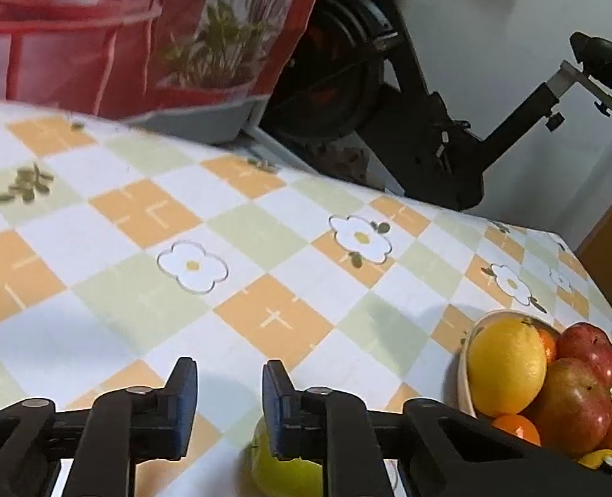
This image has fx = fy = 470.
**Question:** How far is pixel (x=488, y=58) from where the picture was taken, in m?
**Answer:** 1.275 m.

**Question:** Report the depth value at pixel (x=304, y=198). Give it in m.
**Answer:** 0.386 m.

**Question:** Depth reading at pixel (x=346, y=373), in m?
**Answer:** 0.263 m.

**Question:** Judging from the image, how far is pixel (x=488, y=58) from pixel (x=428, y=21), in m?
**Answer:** 0.225 m.

